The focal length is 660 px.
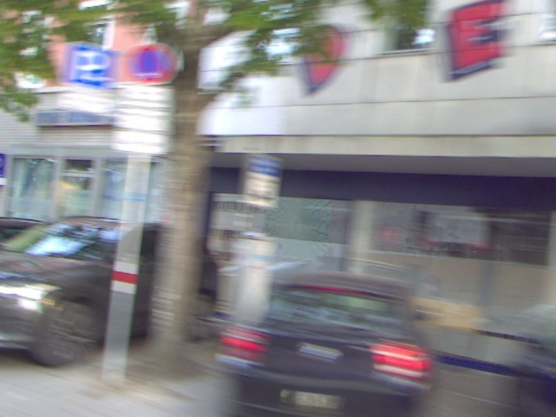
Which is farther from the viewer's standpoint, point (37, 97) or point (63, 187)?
point (63, 187)

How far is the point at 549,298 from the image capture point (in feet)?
31.5

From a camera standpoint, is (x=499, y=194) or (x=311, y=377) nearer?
(x=311, y=377)

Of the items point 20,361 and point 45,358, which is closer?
point 45,358

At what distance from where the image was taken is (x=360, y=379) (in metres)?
5.05

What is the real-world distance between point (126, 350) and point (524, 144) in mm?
6125

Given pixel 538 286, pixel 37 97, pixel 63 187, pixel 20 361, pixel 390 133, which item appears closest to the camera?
pixel 20 361

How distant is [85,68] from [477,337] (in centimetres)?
678

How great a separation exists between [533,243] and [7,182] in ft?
46.5

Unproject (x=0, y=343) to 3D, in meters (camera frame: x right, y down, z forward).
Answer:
(-2.85, 1.37, 7.35)

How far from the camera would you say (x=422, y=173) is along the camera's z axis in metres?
11.1

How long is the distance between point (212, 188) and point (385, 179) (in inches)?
168

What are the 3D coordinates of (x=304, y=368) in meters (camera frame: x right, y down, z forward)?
(0.21, 1.20, 5.12)

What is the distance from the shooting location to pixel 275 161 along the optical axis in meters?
12.3

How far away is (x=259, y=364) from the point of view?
5.30m

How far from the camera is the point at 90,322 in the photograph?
7896 millimetres

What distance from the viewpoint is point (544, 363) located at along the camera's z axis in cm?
538

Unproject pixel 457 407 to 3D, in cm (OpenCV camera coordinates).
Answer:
(212, 225, 748)

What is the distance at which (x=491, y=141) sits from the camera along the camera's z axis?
29.0 feet

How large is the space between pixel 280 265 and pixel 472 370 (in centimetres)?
459

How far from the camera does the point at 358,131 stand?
12236 mm

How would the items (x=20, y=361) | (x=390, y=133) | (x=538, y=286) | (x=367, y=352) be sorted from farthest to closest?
(x=390, y=133), (x=538, y=286), (x=20, y=361), (x=367, y=352)

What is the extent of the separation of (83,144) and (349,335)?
13.8m
